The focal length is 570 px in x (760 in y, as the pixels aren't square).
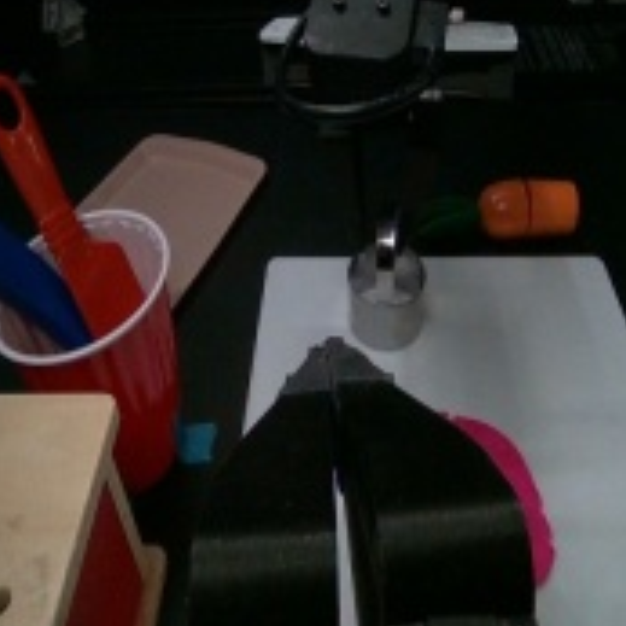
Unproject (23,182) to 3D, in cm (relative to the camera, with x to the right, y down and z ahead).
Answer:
(-16.0, -5.4, 30.9)

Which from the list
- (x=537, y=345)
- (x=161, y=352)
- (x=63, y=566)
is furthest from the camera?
(x=537, y=345)

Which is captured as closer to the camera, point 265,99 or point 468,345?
point 468,345

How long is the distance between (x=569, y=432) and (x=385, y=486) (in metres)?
0.307

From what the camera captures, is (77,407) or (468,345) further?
(468,345)

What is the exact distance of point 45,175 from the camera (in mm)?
313

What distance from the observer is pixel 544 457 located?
13.51 inches

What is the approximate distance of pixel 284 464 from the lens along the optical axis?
89mm

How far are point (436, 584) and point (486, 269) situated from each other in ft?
1.299

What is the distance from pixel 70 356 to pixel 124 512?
0.064 metres

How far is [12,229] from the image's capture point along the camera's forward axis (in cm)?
53.6

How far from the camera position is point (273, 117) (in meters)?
0.623

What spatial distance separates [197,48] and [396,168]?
0.345 meters

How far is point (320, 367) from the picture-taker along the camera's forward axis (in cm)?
13.5

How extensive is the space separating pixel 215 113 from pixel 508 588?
2.009 ft

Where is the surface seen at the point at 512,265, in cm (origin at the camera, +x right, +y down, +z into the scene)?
(15.7, -2.8, 44.6)

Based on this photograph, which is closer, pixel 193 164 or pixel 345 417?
pixel 345 417

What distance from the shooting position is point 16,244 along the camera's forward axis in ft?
1.003

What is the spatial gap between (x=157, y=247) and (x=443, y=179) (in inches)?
11.78

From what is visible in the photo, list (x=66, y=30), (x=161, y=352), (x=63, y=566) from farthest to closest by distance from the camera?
(x=66, y=30), (x=161, y=352), (x=63, y=566)

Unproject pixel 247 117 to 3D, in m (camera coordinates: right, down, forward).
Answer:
(-0.073, -0.164, 0.627)

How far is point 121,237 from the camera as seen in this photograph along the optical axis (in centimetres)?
34.5

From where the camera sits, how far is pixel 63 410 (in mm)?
256
